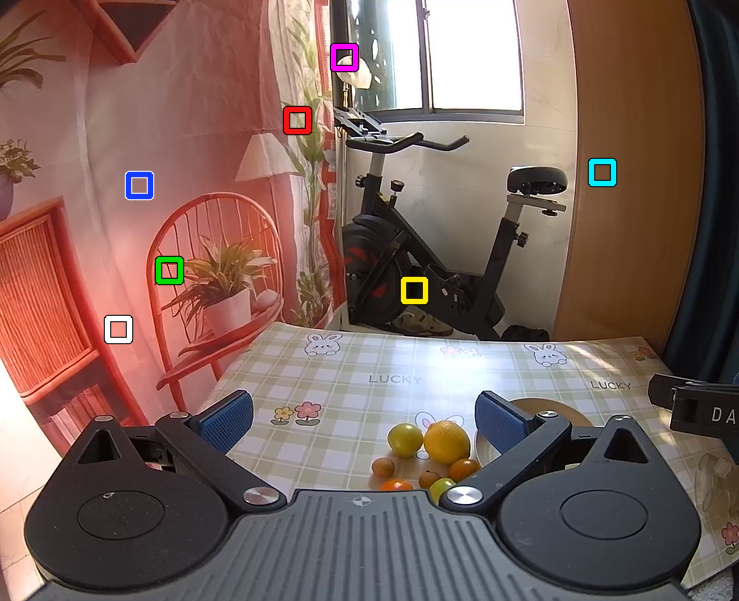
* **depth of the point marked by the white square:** 54 centimeters
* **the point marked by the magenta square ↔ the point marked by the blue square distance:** 144 centimeters
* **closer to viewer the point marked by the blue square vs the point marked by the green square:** the point marked by the blue square
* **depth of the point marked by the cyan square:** 57 centimeters
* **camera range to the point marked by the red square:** 92 centimeters
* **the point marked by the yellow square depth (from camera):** 146 centimeters
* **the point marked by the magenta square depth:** 143 centimeters
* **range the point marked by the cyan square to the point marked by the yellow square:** 96 centimeters
